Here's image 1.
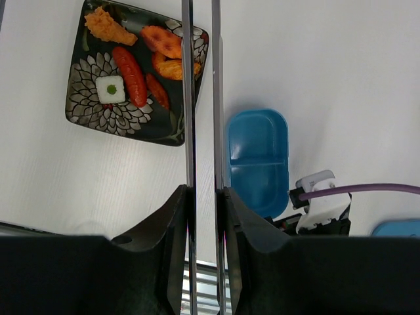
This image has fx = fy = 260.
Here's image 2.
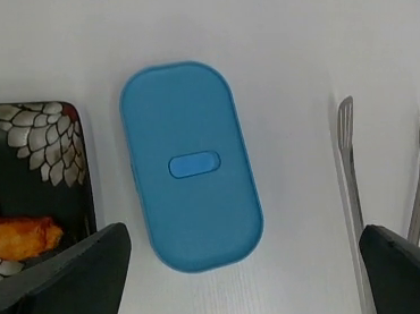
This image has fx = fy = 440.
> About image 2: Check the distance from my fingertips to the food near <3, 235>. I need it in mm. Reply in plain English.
Something like 302 millimetres.
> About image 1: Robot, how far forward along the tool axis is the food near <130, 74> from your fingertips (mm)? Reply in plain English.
I'd say 264 millimetres.
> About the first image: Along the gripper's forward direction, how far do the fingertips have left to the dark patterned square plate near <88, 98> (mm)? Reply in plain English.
It's 249 millimetres.
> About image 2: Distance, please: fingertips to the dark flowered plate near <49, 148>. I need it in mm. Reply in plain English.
Estimated at 314 millimetres.
